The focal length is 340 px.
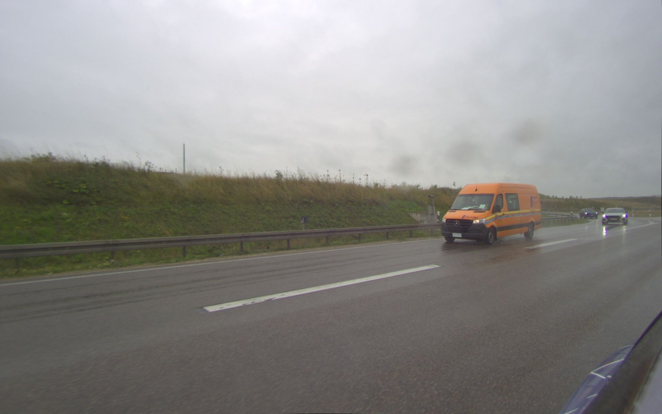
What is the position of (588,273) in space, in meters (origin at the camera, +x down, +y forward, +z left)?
(1.47, 7.41, -5.68)

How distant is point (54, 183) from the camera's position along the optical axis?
42.6 feet

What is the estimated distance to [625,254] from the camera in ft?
34.5

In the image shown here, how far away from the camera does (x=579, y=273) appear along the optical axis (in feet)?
24.9

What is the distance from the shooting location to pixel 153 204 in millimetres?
14317

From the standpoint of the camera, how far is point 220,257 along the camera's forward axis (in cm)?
1059

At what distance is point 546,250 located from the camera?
37.3 ft

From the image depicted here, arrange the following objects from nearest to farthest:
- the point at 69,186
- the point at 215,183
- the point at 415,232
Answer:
the point at 69,186
the point at 215,183
the point at 415,232

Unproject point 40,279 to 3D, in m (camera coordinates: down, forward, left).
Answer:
(1.51, 7.01, 5.86)

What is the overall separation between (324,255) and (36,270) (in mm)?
7455

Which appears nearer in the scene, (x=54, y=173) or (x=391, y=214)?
(x=54, y=173)

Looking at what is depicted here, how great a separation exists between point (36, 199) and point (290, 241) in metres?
9.07

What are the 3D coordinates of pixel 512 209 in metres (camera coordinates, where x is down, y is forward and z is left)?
(0.27, 15.09, -8.19)

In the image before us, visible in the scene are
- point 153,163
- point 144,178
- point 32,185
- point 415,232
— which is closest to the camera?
point 32,185

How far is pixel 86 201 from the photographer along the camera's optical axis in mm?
12960

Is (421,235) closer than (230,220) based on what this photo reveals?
No

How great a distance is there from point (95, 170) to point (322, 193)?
38.1ft

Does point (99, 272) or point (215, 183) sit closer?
point (99, 272)

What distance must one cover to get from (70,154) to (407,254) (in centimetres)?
1456

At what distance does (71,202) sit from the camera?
12.6 meters

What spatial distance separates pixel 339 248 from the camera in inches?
479

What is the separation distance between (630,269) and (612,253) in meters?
3.31

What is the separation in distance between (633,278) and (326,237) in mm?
9905
